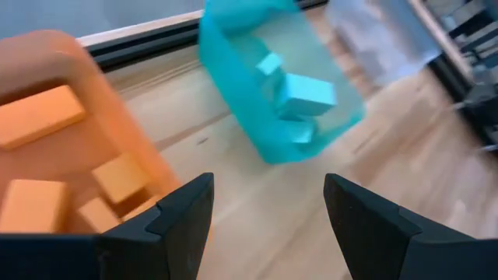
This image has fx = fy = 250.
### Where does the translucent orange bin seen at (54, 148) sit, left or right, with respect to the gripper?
My answer: left.

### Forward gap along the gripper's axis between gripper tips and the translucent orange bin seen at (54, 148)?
Something like 9.5 centimetres.

